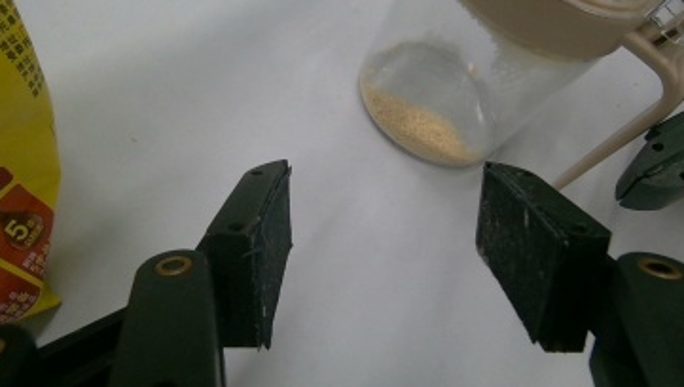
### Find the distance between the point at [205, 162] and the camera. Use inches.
6.4

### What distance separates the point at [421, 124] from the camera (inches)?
7.0

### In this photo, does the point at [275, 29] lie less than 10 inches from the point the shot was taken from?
Yep

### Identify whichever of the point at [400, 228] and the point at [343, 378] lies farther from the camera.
point at [400, 228]

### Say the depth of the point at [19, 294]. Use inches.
4.3

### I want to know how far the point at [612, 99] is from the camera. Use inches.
10.1

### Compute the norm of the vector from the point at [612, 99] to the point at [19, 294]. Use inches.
12.1

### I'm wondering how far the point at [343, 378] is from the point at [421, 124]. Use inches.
4.2

